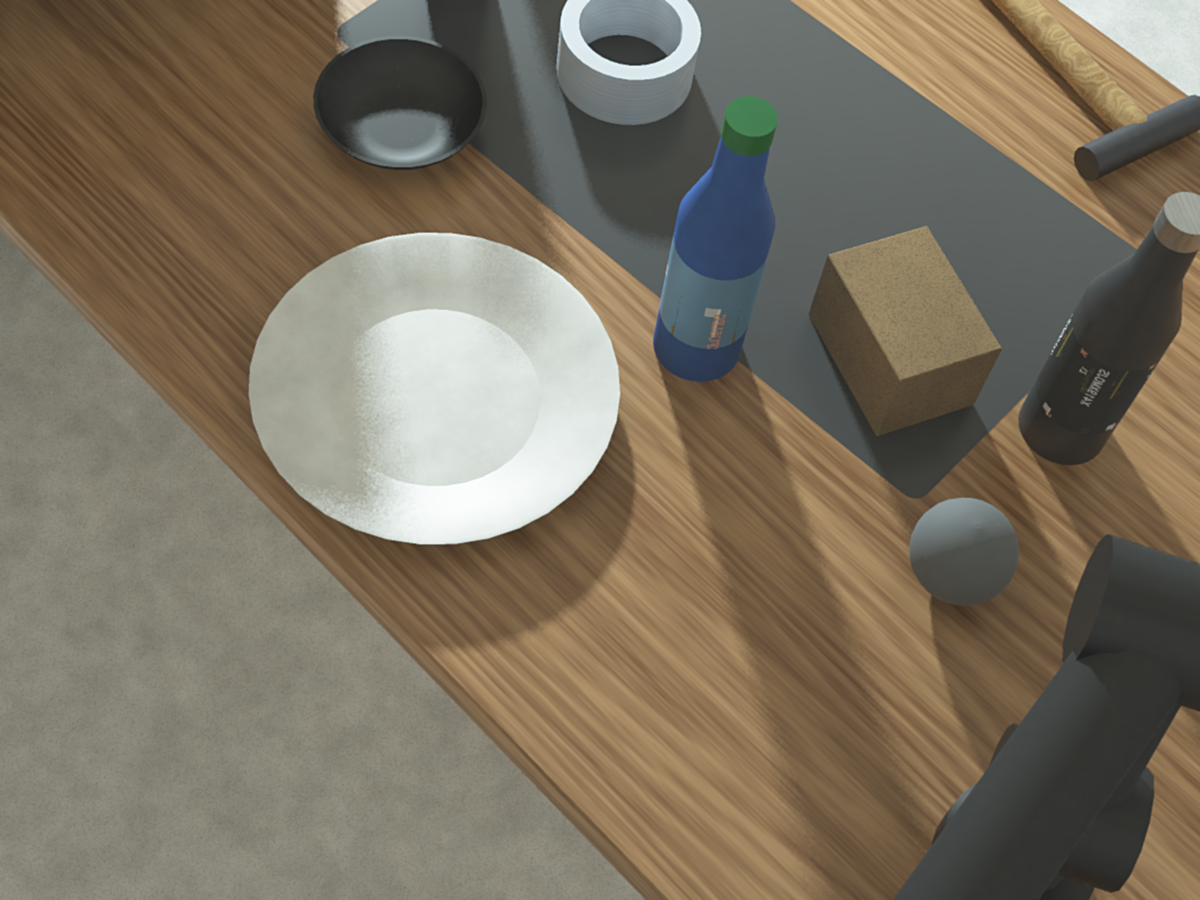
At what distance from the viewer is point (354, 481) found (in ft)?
3.622

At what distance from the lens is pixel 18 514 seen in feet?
6.829

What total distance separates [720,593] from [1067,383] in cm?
25.5

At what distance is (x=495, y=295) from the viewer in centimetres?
118.5

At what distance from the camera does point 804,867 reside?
1012 millimetres

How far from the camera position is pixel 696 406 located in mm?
1166

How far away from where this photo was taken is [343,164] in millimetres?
1244

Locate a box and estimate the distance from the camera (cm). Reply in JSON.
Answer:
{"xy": [903, 330], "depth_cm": 112.7}

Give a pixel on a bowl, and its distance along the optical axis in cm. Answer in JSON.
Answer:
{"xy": [400, 102], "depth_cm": 127.2}

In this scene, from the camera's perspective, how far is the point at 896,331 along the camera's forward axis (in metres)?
1.126

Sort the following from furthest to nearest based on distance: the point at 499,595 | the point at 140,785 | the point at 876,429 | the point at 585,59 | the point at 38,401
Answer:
the point at 38,401 → the point at 140,785 → the point at 585,59 → the point at 876,429 → the point at 499,595

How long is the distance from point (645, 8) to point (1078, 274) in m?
0.371

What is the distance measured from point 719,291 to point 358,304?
25.0 cm

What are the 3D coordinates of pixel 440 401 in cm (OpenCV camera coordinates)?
(-10.4, -3.2, 114.6)

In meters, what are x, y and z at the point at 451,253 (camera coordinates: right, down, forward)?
(-0.101, -0.133, 1.190)

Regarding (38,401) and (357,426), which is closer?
(357,426)

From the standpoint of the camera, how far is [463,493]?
110.9 centimetres
